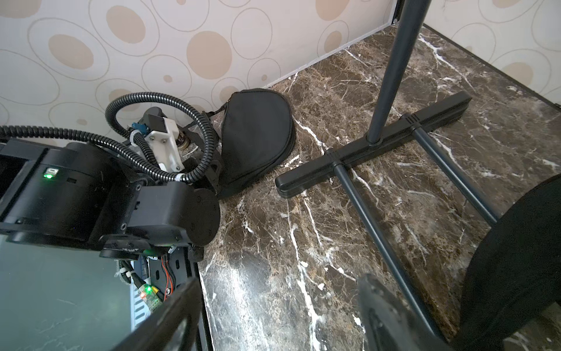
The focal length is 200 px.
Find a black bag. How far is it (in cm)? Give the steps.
Position in the image: (258, 126)
Endpoints: (222, 145), (295, 136)
Size in the image = √((295 − 222)² + (145 − 136)²) = 74 px
Real size ≈ 16.6 cm
Depth = focal length × real size ÷ size in the image = 200 × 16.6 ÷ 74 = 44.9 cm
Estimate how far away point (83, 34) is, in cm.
35.1
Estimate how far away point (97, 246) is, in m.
0.18
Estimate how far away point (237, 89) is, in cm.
55.9
